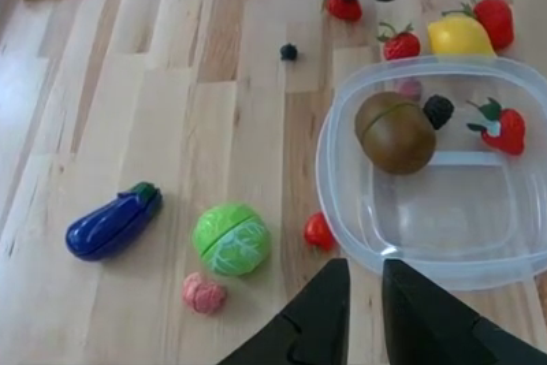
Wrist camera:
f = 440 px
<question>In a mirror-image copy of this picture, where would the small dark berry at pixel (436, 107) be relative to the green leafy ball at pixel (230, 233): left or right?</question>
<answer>Left</answer>
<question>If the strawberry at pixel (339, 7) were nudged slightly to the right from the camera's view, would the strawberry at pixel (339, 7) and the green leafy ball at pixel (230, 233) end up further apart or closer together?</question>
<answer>Further apart</answer>
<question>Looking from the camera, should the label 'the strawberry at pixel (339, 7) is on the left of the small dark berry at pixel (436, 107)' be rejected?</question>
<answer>No</answer>
